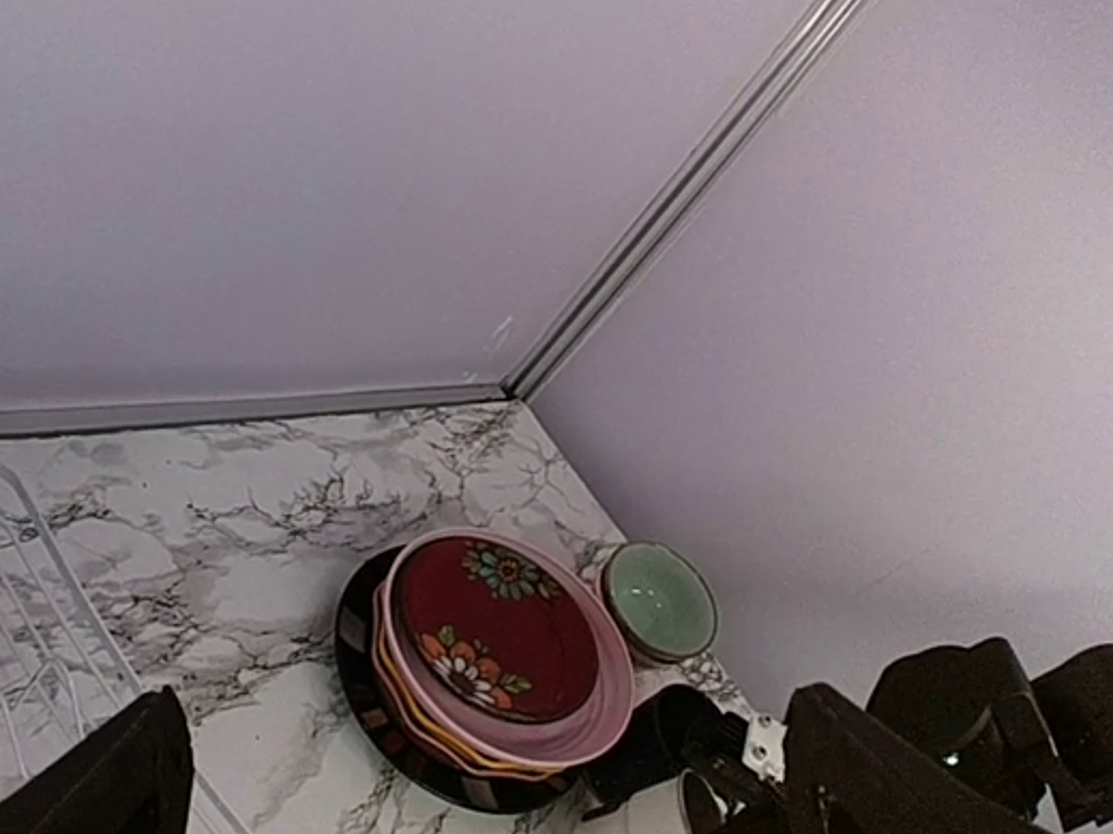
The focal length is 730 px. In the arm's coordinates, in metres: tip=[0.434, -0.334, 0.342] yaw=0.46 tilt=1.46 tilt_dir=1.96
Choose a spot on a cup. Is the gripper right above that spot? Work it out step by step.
Cup: at (663, 822)
Going straight down, the gripper lands: below the picture
Error right in the picture ≈ 0.279 m
Error up in the picture ≈ 0.119 m
Picture right, in the arm's axes = (cos(yaw), sin(yaw)) = (cos(0.46), sin(0.46)) = (0.896, 0.444)
Picture up, in the arm's axes = (-sin(yaw), cos(yaw)) = (-0.444, 0.896)
Move = error right * picture right + error up * picture up = 0.279 * (0.896, 0.444) + 0.119 * (-0.444, 0.896) = (0.197, 0.231) m
Goal = tip + move = (0.434, -0.334) + (0.197, 0.231) = (0.631, -0.103) m
Distance to move = sqrt(0.197^2 + 0.231^2) = 0.304 m
Lined up (within 0.02 m)? 0.304 >= 0.02, so no
